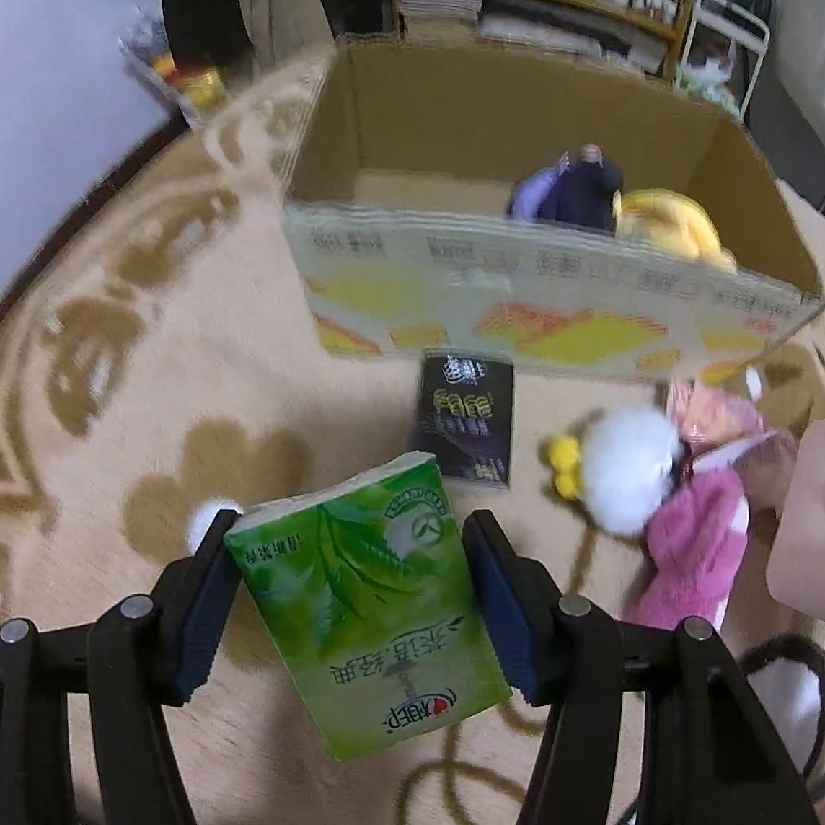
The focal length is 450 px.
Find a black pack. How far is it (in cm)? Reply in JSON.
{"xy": [466, 425], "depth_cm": 20.0}
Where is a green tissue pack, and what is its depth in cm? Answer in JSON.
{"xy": [373, 605], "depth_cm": 9.5}
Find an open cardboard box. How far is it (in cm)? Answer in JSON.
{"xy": [542, 309], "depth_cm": 16.7}
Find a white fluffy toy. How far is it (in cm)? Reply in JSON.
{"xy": [629, 468], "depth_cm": 16.1}
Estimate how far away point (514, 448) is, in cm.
21.3
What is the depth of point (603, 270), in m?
0.135
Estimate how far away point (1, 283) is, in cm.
81.3
